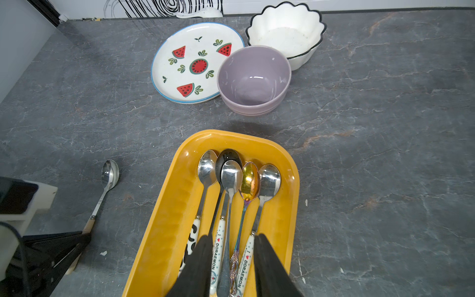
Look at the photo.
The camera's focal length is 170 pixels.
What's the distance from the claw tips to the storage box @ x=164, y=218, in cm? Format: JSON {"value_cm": 16.0}
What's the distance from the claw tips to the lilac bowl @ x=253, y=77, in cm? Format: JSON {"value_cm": 26.9}
